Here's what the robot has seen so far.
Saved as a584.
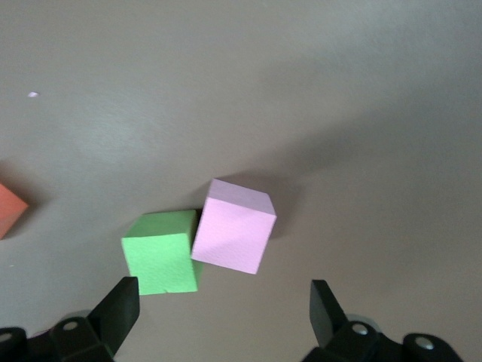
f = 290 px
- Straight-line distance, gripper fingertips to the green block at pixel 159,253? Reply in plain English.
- Something like 11.7 centimeters.
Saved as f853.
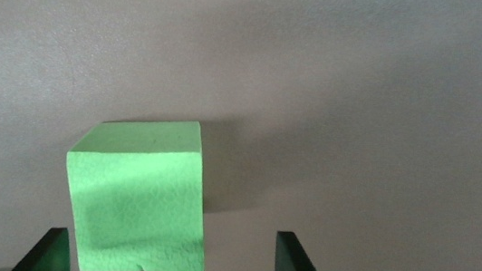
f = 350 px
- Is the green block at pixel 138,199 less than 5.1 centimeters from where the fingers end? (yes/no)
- yes
